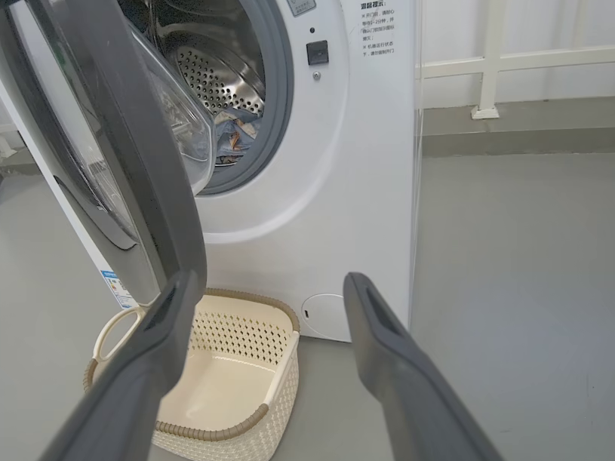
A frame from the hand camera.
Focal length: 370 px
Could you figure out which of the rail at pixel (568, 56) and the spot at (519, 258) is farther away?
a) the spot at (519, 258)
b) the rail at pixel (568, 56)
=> b
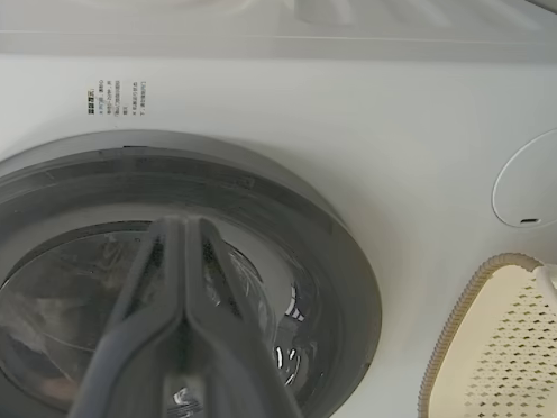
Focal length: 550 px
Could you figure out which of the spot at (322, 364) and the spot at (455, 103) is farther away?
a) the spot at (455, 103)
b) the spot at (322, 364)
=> b
